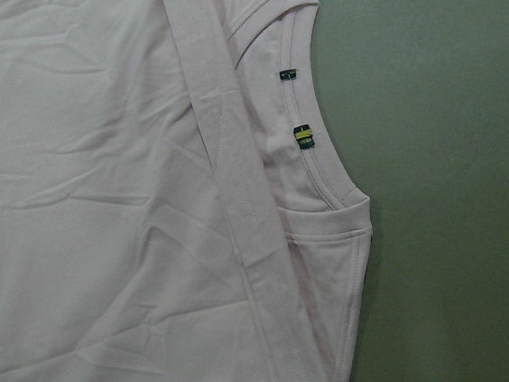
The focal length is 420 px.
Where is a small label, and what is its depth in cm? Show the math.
Location: (303, 135)
Endpoints: (300, 125), (308, 148)
Size in pixels = √((308 − 300)² + (148 − 125)²) = 24 px
True size ≈ 1.7 cm
Depth = focal length × true size ÷ size in pixels = 420 × 1.7 ÷ 24 = 29.8 cm
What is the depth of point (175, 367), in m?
0.299
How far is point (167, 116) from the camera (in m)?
0.324
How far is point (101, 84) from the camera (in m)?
0.339
